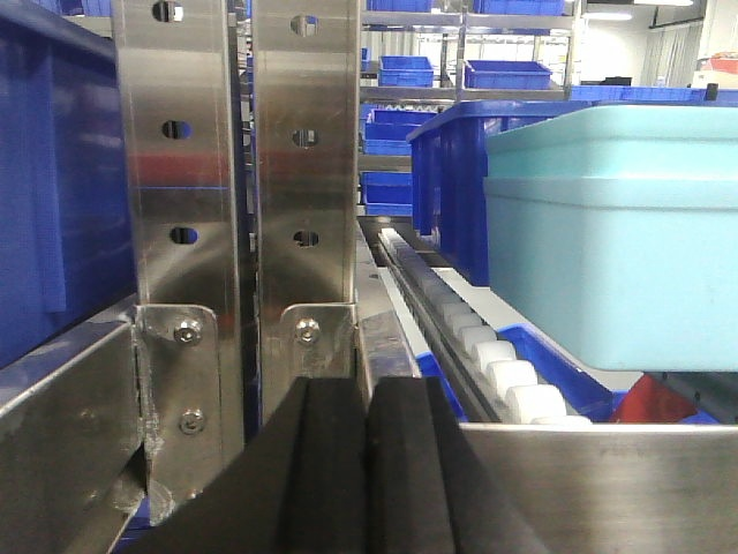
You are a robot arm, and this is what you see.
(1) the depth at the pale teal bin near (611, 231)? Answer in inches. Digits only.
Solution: 11.3
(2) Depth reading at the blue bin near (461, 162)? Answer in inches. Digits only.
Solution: 21.0
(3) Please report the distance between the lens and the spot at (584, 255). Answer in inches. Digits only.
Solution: 11.7
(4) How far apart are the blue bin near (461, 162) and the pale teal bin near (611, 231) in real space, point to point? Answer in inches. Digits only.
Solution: 10.2
